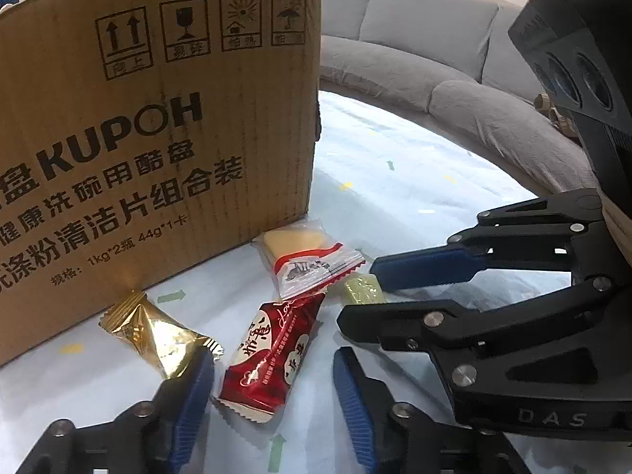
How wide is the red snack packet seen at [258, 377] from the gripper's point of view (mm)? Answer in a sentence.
The estimated width of the red snack packet seen at [258, 377] is 24 millimeters.

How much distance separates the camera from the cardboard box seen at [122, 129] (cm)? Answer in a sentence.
The z-distance from the camera to the cardboard box seen at [122, 129] is 8.7 centimeters.

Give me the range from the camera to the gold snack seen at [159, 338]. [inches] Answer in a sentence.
The gold snack seen at [159, 338] lies at roughly 4.9 inches from the camera.

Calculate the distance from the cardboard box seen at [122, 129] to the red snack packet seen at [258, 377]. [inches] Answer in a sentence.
The Euclidean distance from the cardboard box seen at [122, 129] to the red snack packet seen at [258, 377] measures 4.1 inches.

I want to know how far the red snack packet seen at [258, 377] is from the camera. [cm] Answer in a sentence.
From where the picture was taken, the red snack packet seen at [258, 377] is about 10.2 centimeters away.

